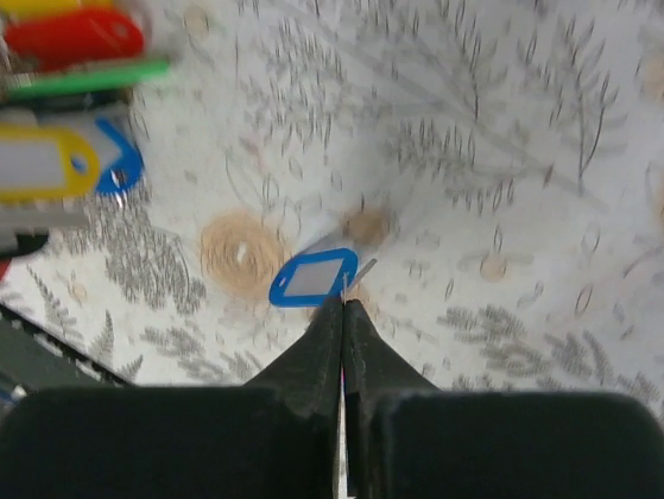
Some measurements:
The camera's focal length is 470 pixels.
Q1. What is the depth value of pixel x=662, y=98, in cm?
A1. It's roughly 13.0 cm from the lens.

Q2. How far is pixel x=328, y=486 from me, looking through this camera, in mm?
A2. Roughly 62 mm from the viewpoint.

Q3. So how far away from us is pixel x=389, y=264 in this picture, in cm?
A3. About 17.6 cm.

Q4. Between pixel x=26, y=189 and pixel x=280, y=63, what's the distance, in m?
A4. Just about 0.085 m.

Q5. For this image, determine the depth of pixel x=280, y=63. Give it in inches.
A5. Approximately 6.0 in.

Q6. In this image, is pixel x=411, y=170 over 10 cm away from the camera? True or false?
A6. True

